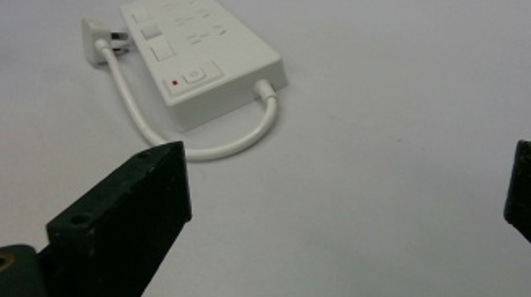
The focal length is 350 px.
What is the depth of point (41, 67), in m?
0.341
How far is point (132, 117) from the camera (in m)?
0.246
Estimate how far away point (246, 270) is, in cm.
16.3
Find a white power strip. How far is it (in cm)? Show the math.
Location: (208, 59)
Endpoints: (149, 71), (246, 26)
Apparent size = √((246 − 149)² + (71 − 26)²) = 107 px
Actual size ≈ 8.5 cm
Depth = focal length × actual size ÷ apparent size = 350 × 8.5 ÷ 107 = 27.8 cm
